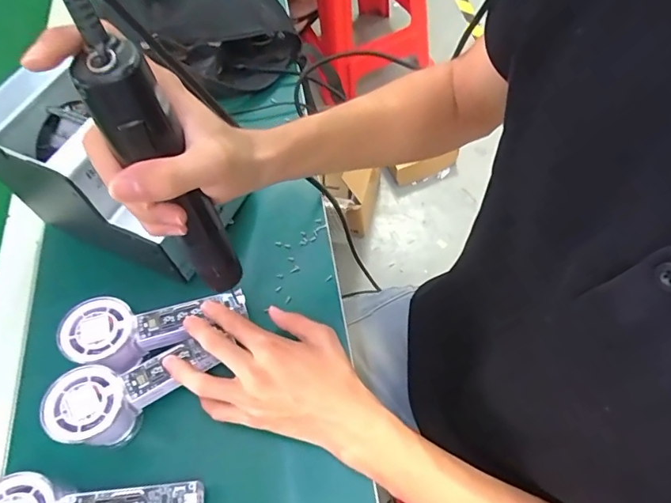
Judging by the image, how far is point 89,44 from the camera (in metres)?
0.238

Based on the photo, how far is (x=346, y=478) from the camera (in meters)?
0.425

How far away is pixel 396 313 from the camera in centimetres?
63.1

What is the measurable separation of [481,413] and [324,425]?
0.126 m

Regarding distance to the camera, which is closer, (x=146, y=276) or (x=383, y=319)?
(x=146, y=276)

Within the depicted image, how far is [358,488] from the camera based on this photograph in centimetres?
42.0

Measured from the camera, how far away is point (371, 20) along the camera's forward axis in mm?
1822

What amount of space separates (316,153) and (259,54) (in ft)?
1.124

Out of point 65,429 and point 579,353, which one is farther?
point 65,429

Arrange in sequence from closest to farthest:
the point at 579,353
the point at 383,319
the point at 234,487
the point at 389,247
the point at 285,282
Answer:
the point at 579,353 → the point at 234,487 → the point at 285,282 → the point at 383,319 → the point at 389,247

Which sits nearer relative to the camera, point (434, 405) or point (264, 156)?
point (264, 156)

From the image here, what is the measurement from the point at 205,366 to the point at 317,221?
0.186 metres

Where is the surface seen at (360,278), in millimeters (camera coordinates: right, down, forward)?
(65, 70, 1257)

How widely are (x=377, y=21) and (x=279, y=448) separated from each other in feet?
5.744

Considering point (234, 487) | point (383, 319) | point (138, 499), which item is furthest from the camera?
point (383, 319)

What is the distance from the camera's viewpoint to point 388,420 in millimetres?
372

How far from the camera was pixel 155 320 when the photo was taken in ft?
1.422

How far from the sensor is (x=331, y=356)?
398 millimetres

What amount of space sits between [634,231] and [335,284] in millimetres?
309

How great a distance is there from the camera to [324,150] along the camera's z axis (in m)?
0.364

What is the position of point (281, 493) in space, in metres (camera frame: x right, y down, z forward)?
(-0.046, 0.205, 0.415)

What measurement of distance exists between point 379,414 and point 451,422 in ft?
0.280

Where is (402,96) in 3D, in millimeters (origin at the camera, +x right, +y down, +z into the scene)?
(55, -128, 400)
